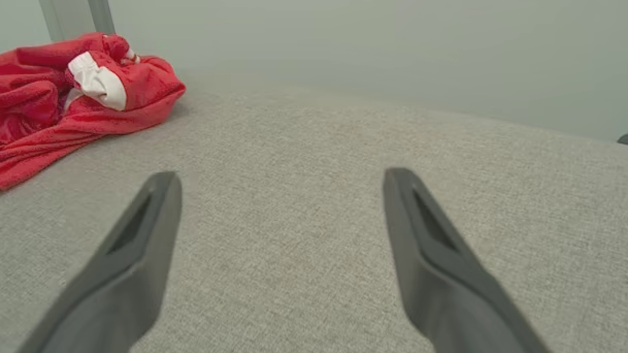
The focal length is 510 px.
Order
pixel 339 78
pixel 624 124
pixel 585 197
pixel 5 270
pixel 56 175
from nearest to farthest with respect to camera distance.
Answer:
pixel 5 270
pixel 585 197
pixel 56 175
pixel 624 124
pixel 339 78

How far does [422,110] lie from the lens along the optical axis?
18.41 inches

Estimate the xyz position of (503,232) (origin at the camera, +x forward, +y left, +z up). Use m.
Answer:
(0.300, -0.106, -0.031)

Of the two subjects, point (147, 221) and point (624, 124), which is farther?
point (624, 124)

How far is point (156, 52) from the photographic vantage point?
3.358ft

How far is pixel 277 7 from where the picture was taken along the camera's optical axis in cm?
83.0

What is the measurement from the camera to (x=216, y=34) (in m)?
0.926

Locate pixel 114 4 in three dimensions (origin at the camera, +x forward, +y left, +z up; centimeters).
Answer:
(101.8, 42.0, 36.3)

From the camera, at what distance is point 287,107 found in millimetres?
464

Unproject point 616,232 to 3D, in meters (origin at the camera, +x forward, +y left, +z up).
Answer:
(0.298, -0.166, -0.031)

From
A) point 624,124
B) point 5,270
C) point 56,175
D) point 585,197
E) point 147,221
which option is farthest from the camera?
point 624,124

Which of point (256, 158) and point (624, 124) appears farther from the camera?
point (624, 124)

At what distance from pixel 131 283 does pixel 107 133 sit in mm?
371

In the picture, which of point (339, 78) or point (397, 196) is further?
point (339, 78)

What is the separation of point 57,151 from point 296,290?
0.831 feet

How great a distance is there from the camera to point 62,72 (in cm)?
43.1

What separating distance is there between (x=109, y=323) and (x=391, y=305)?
0.656 feet

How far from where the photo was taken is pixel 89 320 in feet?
0.231

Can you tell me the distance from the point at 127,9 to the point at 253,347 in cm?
94.6

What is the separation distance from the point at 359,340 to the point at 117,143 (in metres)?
0.277

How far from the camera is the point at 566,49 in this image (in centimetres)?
65.8

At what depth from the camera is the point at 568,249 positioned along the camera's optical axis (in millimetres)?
287

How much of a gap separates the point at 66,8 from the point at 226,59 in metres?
0.363
